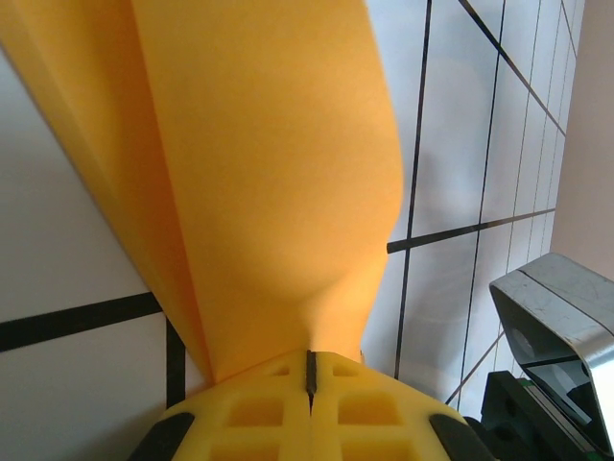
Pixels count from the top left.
Input: Give me the depth of the broad smooth sheet seen at column 278, row 173. Measure in metres.
Output: The camera is 0.081 m from the broad smooth sheet seen at column 278, row 173.
Input: How far back from the lens is the surface at column 487, row 181? Measure in metres.
Output: 0.225 m from the camera.
Input: Tell me the distance from the viewpoint to the surface at column 259, row 398. Measure in metres.
Output: Estimated at 0.071 m.
Input: farther from camera: the surface at column 536, row 316 than the surface at column 503, row 13? (yes/no)
Output: No.
Input: i need the depth for the surface at column 426, row 190
Measure in metres.
Output: Its depth is about 0.154 m.
